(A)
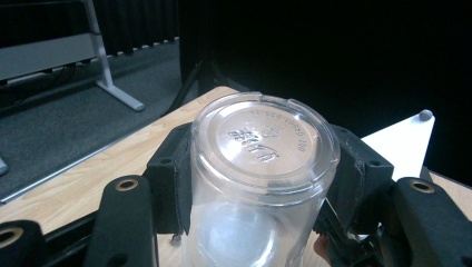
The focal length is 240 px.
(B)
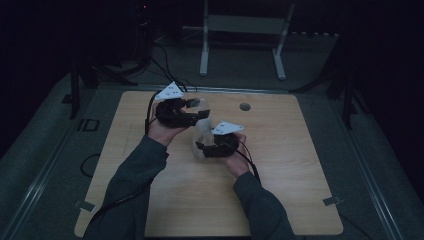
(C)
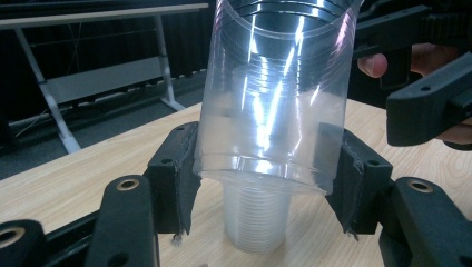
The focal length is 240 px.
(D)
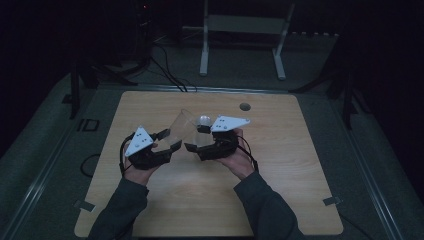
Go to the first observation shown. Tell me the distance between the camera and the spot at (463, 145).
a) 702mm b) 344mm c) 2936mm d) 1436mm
a
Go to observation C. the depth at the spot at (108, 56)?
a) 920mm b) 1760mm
b
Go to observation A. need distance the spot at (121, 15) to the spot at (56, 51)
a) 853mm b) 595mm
a
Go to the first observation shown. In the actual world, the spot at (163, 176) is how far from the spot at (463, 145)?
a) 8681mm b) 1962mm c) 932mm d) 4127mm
c
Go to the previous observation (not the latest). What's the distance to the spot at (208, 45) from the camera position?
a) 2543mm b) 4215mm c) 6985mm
a
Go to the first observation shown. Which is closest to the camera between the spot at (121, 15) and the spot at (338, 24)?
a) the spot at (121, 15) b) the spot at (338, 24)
b
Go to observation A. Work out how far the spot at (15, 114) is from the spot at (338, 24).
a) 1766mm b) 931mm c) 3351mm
a
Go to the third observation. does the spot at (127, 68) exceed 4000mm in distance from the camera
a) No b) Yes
a
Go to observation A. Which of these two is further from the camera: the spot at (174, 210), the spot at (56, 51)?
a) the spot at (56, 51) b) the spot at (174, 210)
a
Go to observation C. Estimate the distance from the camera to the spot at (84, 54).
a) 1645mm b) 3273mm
a
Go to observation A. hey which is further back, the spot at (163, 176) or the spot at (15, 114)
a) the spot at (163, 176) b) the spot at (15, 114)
b
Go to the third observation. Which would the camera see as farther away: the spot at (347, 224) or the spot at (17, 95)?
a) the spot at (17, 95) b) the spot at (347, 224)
a
